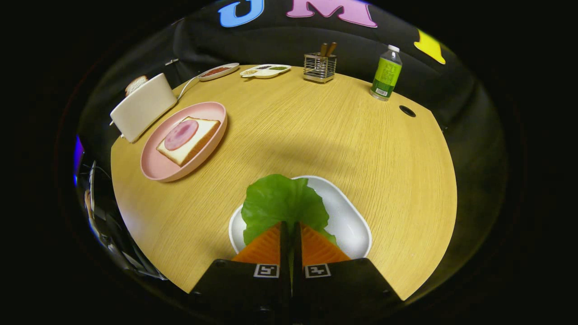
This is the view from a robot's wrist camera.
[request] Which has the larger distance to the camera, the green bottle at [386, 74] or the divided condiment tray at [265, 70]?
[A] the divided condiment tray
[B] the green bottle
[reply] [A]
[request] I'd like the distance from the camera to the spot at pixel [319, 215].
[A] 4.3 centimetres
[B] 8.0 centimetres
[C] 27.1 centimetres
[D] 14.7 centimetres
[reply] [D]
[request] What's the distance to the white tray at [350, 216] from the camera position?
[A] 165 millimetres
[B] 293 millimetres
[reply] [A]
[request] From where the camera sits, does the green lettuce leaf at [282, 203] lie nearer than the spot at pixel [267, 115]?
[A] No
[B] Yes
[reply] [B]
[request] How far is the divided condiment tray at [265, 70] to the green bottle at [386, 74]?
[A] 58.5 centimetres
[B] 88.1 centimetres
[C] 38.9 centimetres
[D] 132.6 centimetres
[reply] [C]
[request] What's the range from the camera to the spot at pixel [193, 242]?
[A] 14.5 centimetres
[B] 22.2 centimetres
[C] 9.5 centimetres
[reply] [A]
